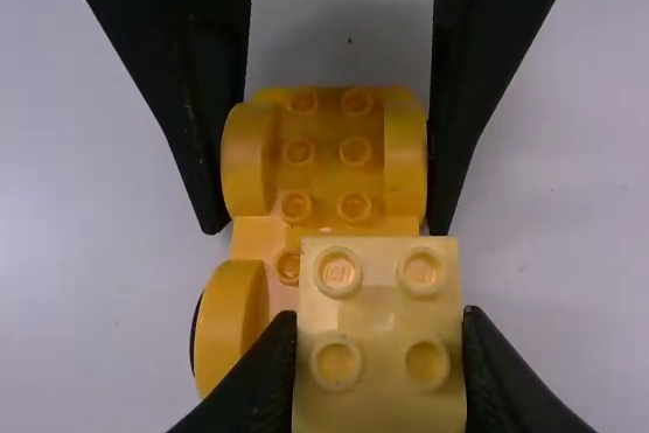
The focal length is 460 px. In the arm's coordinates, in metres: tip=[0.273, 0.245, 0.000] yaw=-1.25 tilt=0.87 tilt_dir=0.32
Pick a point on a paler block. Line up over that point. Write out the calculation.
Paler block: at (379, 286)
Spot straight below the gripper: (378, 336)
Error right in the picture ≈ 0.000 m
Error up in the picture ≈ 0.009 m
Picture right, in the arm's axes = (cos(yaw), sin(yaw)) = (cos(-1.25), sin(-1.25)) = (0.315, -0.949)
Picture up, in the arm's axes = (-sin(yaw), cos(yaw)) = (0.949, 0.315)
Move = error right * picture right + error up * picture up = 0.000 * (0.315, -0.949) + 0.009 * (0.949, 0.315) = (0.009, 0.003) m
New position = tip + move = (0.273, 0.245) + (0.009, 0.003) = (0.282, 0.248) m
Distance to move = sqrt(0.009^2 + 0.003^2) = 0.009 m
Lined up before moving (within 0.02 m)? 0.009 < 0.02, so yes
